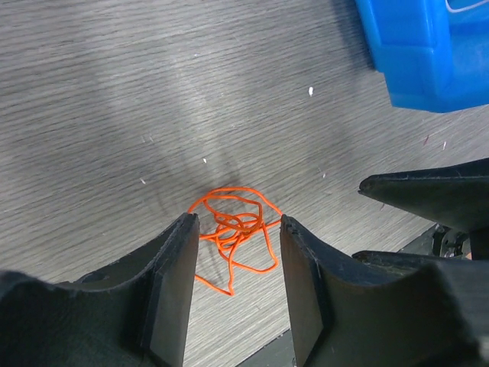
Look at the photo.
**fingertips to the blue bin at (430, 50), forward component along the gripper's pointing direction only?**
65 mm.

**what sideways move puts the gripper in line with the blue bin at (430, 50)?**
Right by 97 mm.

